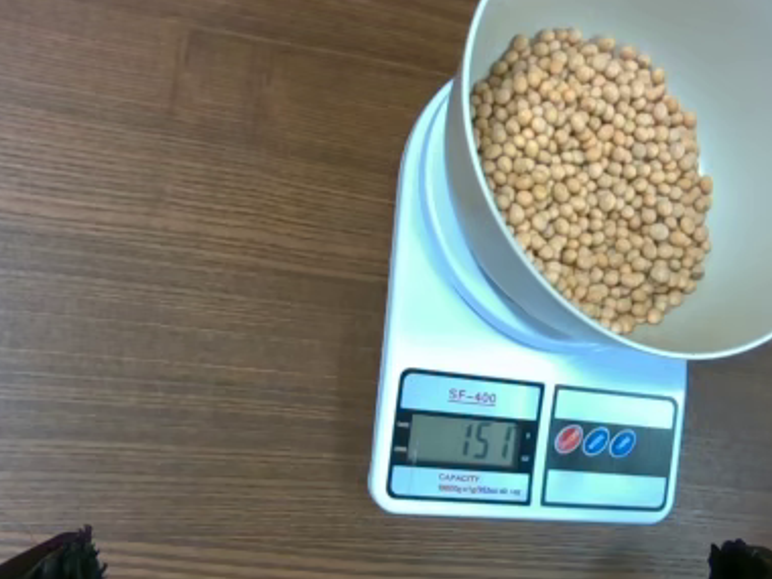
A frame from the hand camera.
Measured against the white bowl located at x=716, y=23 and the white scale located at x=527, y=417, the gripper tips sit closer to the white scale.
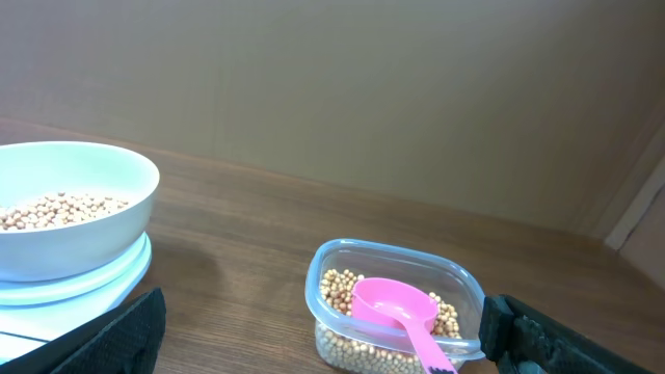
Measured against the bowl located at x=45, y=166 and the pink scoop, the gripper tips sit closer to the pink scoop.
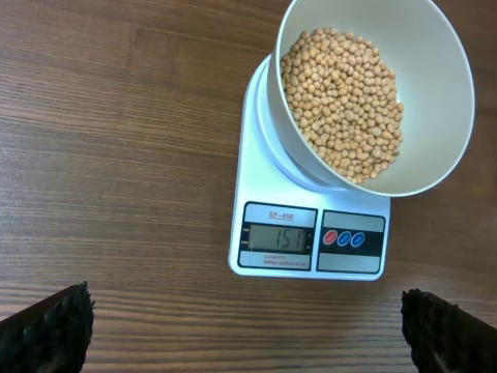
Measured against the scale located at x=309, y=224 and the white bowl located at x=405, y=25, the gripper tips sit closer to the scale.
